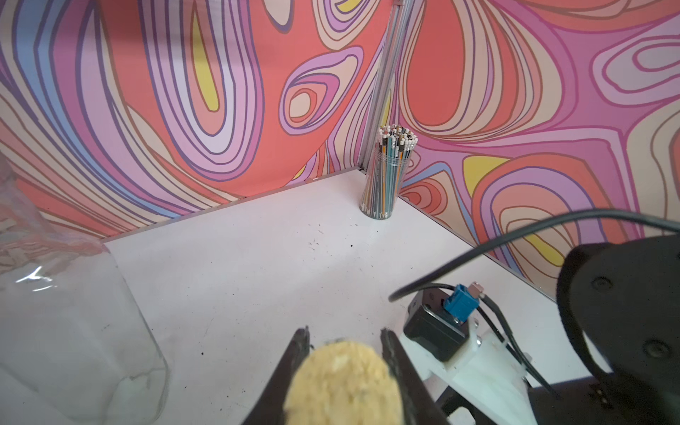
3D dist the spot at pixel (x=288, y=188) to the spot at pixel (x=564, y=409):
58.8 cm
the spot at pixel (x=95, y=170) vs the spot at pixel (x=253, y=349) nearer:
the spot at pixel (x=253, y=349)
which nearer the spot at pixel (x=363, y=309) vs the spot at pixel (x=607, y=304):
the spot at pixel (x=607, y=304)
spatial distance the spot at pixel (x=607, y=304) to the spot at pixel (x=95, y=170):
58.2 cm
measured depth of the spot at pixel (x=313, y=31):
50.2 cm
the spot at pixel (x=564, y=409) compared to the spot at pixel (x=288, y=188), nearer:
the spot at pixel (x=564, y=409)
the spot at pixel (x=313, y=31) to the spot at pixel (x=253, y=349) straight line:
55.8 cm
